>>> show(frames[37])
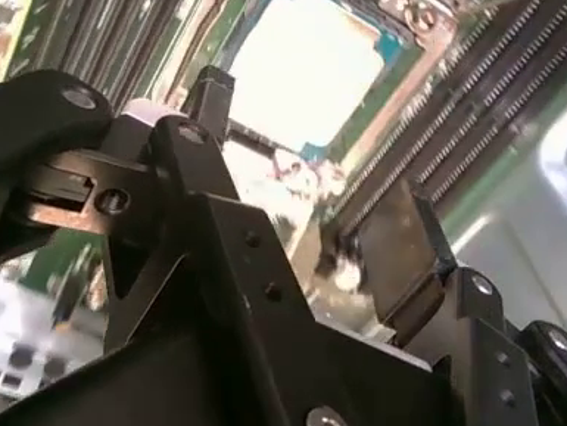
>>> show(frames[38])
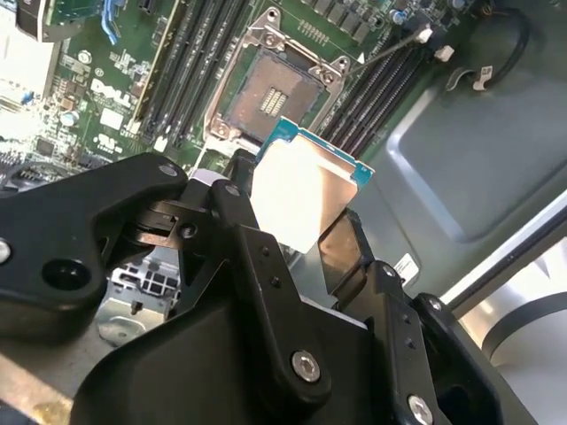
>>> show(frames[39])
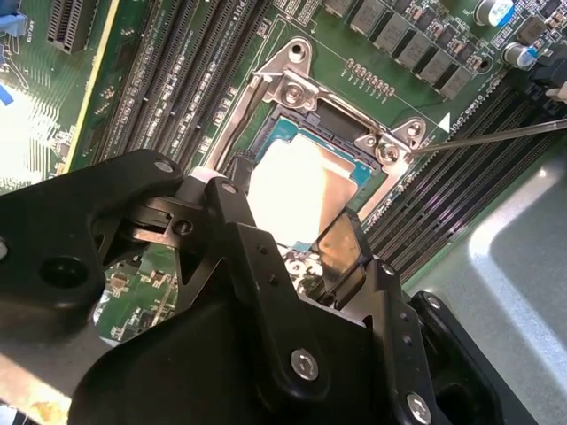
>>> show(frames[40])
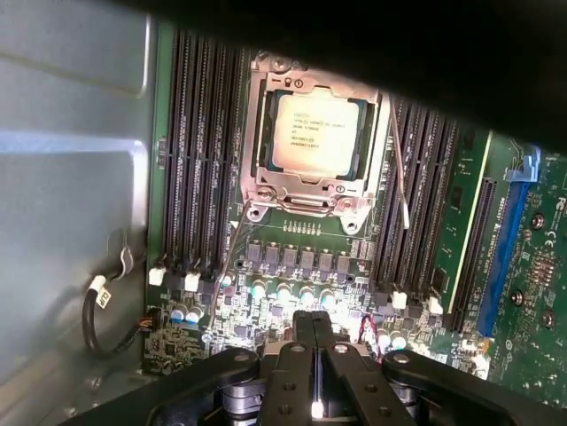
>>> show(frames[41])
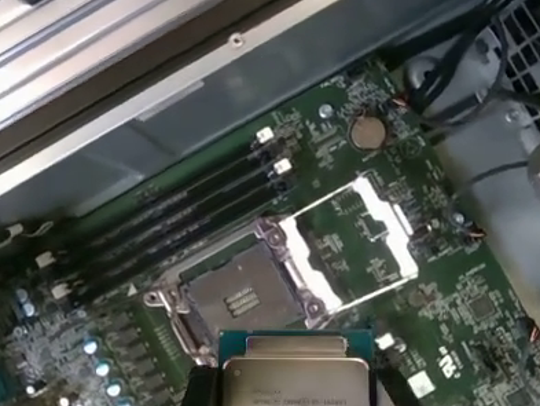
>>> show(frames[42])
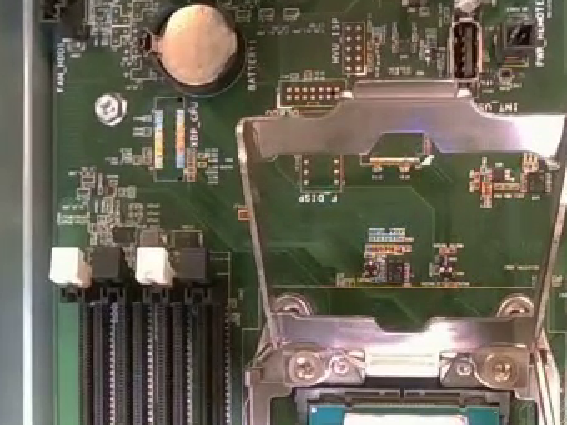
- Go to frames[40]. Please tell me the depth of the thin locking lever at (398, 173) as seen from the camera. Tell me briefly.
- Estimated at 192 millimeters.
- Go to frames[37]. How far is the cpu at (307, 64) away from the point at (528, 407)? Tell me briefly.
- About 125 millimeters, straight-line.
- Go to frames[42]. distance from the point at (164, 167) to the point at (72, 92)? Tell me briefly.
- About 31 millimeters.
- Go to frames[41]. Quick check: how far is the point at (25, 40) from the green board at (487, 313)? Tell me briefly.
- Around 338 millimeters, point to point.
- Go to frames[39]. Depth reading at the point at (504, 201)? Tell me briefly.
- About 164 millimeters.
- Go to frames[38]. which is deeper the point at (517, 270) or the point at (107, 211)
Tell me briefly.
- the point at (517, 270)
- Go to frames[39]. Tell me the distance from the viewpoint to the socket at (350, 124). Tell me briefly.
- Its depth is about 137 millimeters.
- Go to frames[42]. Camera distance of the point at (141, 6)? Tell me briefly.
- Approximately 176 millimeters.
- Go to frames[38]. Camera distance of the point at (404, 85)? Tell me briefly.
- Close to 250 millimeters.
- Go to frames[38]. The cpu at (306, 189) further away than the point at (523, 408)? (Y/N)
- Y.
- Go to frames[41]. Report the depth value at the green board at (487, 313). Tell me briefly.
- 321 millimeters.
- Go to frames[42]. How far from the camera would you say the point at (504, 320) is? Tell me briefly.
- The point at (504, 320) sits about 144 millimeters away.
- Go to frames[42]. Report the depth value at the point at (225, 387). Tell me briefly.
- Depth: 163 millimeters.
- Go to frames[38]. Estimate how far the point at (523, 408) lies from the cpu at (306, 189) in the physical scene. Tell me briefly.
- I get 95 millimeters.
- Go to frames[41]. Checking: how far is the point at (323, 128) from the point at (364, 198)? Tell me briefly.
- Straight line: 57 millimeters.
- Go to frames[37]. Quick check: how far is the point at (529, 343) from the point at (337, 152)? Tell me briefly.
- Straight line: 111 millimeters.
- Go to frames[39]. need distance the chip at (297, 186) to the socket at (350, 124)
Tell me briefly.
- Estimated: 32 millimeters.
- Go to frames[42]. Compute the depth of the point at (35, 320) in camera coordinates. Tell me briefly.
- The point at (35, 320) sits about 169 millimeters away.
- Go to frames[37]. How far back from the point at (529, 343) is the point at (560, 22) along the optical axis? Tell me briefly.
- Estimated 71 millimeters.
